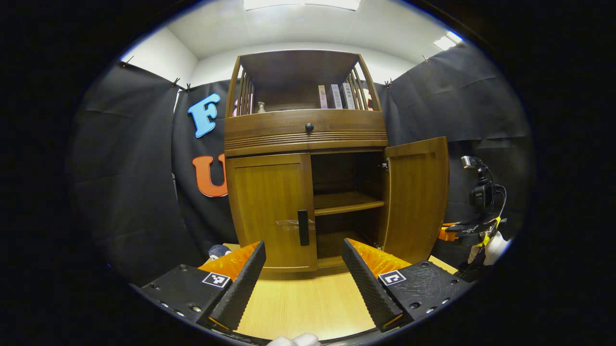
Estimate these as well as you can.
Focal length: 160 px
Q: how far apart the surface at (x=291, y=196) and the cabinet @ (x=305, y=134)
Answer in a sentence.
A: The estimated distance from the cabinet @ (x=305, y=134) to the surface at (x=291, y=196) is 218 millimeters.
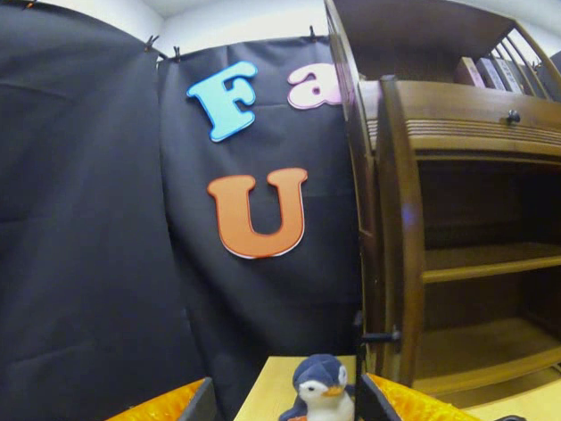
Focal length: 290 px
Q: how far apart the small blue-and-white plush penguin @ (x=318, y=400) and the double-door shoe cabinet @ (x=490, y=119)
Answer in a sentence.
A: The estimated distance from the double-door shoe cabinet @ (x=490, y=119) to the small blue-and-white plush penguin @ (x=318, y=400) is 615 millimeters.
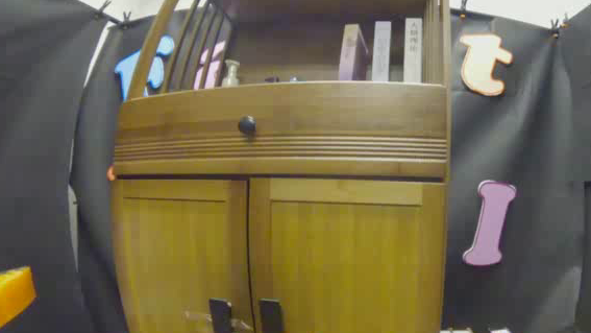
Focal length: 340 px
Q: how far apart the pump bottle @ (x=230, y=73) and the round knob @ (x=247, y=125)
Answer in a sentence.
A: The estimated distance from the round knob @ (x=247, y=125) to the pump bottle @ (x=230, y=73) is 470 millimeters.
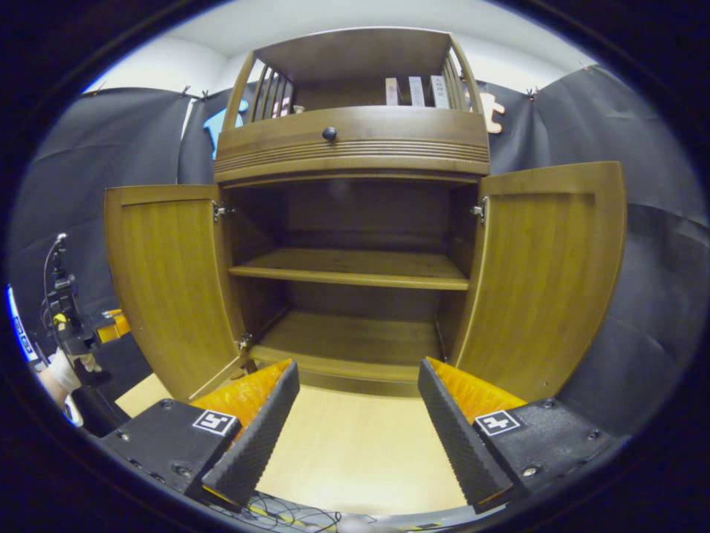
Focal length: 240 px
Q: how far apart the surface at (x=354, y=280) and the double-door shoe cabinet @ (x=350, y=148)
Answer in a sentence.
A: The estimated distance from the double-door shoe cabinet @ (x=350, y=148) to the surface at (x=354, y=280) is 283 millimeters.
